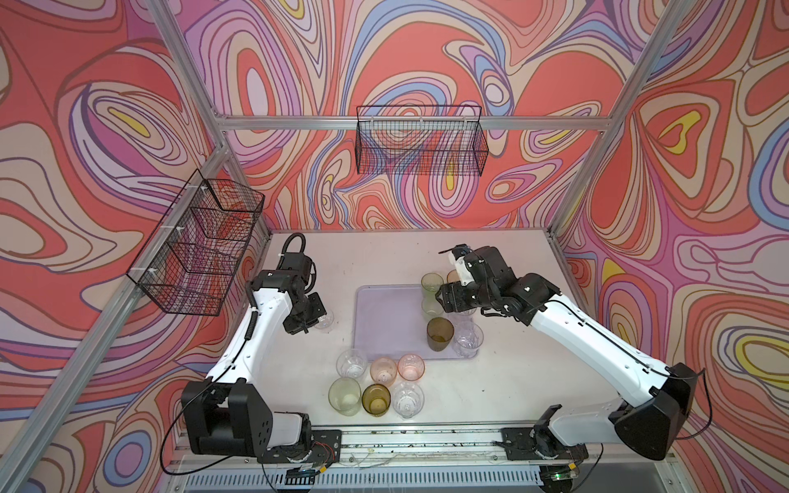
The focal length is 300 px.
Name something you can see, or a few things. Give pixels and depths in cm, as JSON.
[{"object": "bright green cup", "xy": [432, 281], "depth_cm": 98.0}, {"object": "clear faceted cup back", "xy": [469, 338], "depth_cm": 92.0}, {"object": "pale green large cup", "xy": [344, 395], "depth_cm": 83.2}, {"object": "clear cup", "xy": [353, 362], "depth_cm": 86.9}, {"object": "clear cup", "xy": [409, 398], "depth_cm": 82.4}, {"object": "peach cup", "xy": [384, 370], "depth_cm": 86.2}]
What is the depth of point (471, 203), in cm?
117.7
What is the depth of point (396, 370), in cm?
80.1
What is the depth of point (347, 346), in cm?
91.4
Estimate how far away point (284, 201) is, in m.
1.152
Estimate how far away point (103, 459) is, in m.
0.570
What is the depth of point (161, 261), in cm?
67.2
